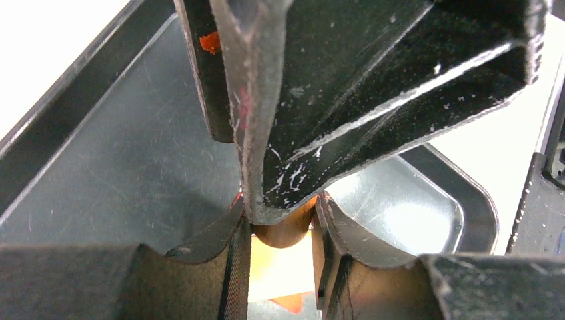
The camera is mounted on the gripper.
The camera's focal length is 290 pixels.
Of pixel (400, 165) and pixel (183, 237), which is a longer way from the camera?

Pixel (400, 165).

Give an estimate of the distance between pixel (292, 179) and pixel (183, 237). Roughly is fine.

143 millimeters.

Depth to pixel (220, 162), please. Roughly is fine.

207 millimeters.

